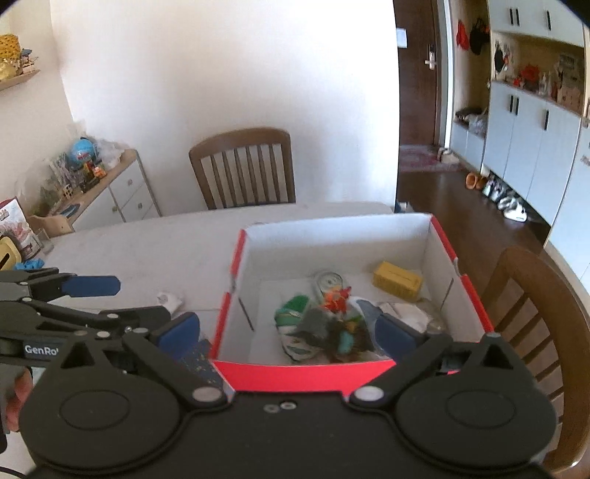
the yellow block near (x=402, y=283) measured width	4.1 centimeters
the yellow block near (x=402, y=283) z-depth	36.4 centimeters
